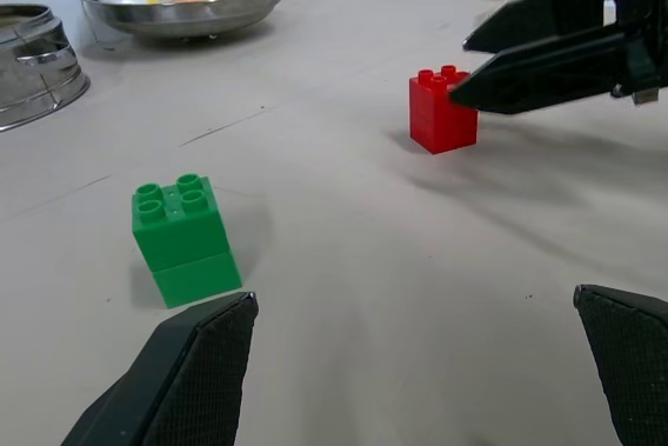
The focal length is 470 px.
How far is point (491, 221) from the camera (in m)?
0.218
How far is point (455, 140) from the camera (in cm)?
27.2
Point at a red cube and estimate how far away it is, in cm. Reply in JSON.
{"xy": [442, 126], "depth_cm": 26.4}
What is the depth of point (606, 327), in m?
0.091
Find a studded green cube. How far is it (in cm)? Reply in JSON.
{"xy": [179, 230], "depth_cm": 16.7}
